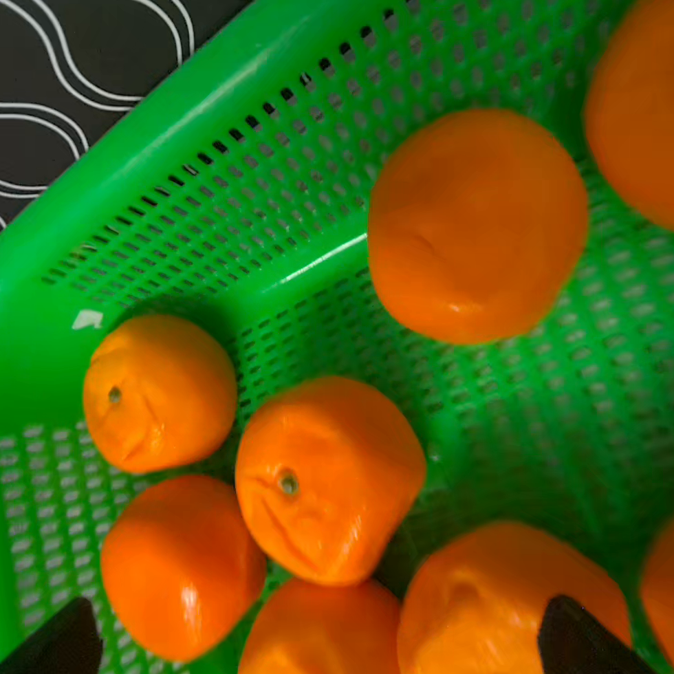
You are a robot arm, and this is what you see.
Operator: Check whether the width of the orange at (479,196) is under 34 mm. Write 1 for yes and 0 for no.
Robot: 0
Operator: The green basket at (584,422) — depth?
Robot: 172 mm.
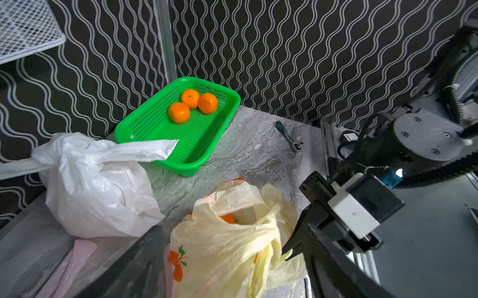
Operator: The orange at (178,111) — depth?
Robot: 598 mm.
